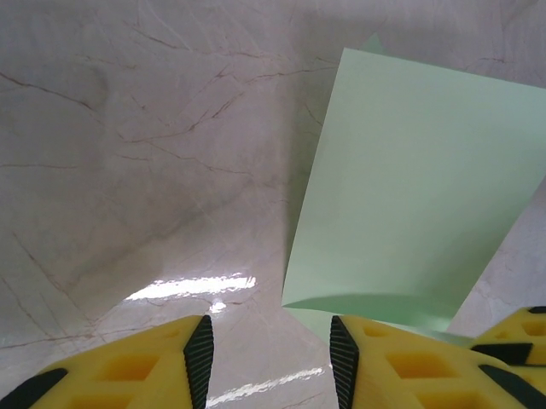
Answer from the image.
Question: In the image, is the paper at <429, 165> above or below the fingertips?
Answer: Above

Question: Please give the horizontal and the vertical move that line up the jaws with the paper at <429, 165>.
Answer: 6.2 centimeters to the right / 3.0 centimeters up

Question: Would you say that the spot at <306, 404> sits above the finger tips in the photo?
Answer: No

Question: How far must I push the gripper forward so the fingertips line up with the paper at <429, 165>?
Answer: Approximately 5.4 centimeters

